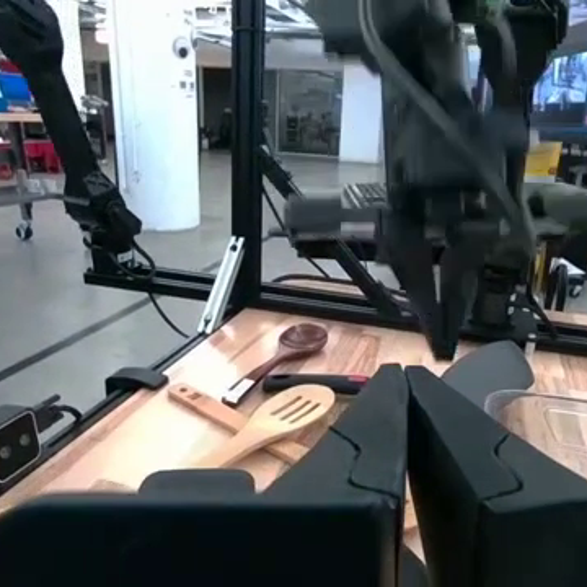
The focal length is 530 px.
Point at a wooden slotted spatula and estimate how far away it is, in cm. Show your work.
Pixel: (300, 405)
Edge pixels: (210, 451), (330, 392)
Size in pixels = sqrt((330 - 210)**2 + (451 - 392)**2) = 134 px
Actual size ~ 12.8 cm
Depth = focal length * actual size / size in pixels = 530 * 12.8 / 134 = 50.6 cm
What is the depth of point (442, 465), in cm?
7.3
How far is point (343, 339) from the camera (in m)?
0.713
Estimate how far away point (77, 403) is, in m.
2.027
